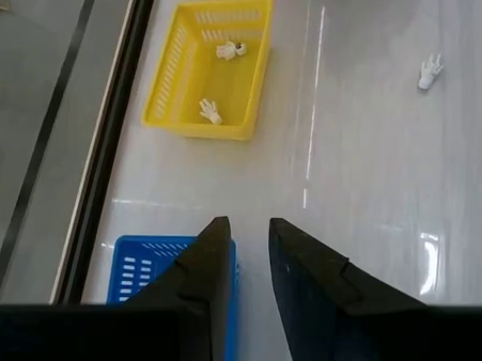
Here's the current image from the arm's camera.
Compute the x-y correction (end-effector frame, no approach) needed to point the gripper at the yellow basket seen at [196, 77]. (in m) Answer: 0.038 meters left, 0.021 meters up.
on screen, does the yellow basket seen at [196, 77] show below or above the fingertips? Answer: Above.
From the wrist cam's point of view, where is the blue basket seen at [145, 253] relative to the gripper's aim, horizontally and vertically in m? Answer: 0.081 meters left, 0.132 meters down.
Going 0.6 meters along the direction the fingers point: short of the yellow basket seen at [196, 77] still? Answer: No.
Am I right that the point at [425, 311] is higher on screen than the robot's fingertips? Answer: No.
